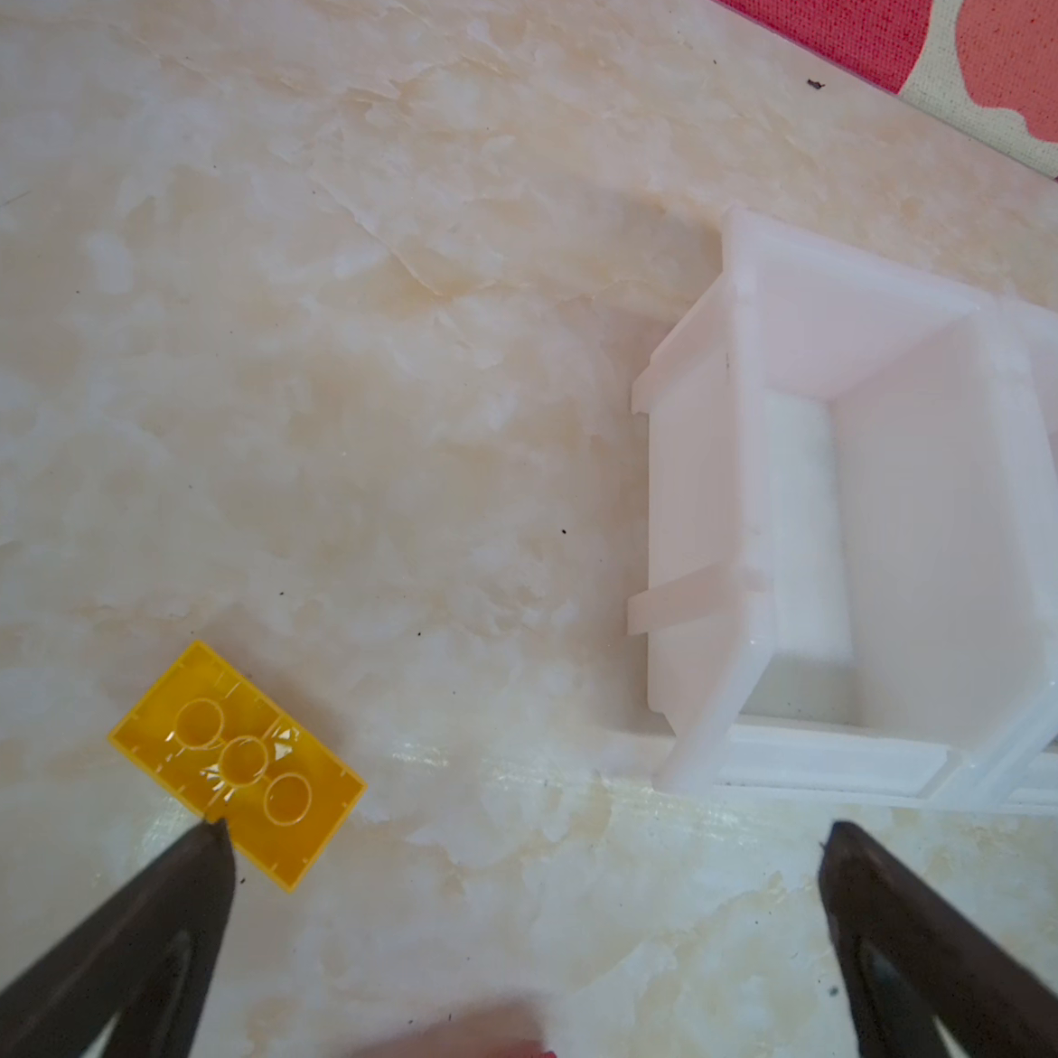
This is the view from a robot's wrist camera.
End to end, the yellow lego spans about 6 cm.
